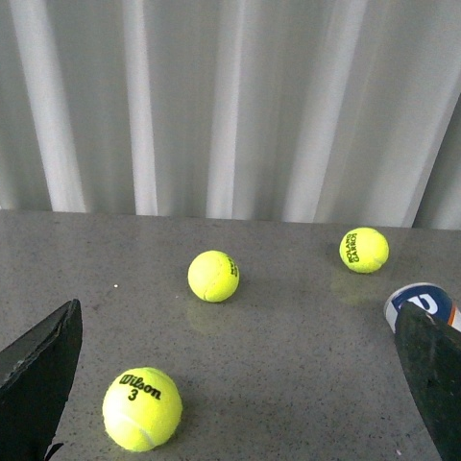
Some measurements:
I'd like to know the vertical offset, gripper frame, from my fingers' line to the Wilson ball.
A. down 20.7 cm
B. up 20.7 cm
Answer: A
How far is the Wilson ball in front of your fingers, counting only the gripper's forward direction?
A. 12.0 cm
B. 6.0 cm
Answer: A
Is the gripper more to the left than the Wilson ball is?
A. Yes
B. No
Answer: B
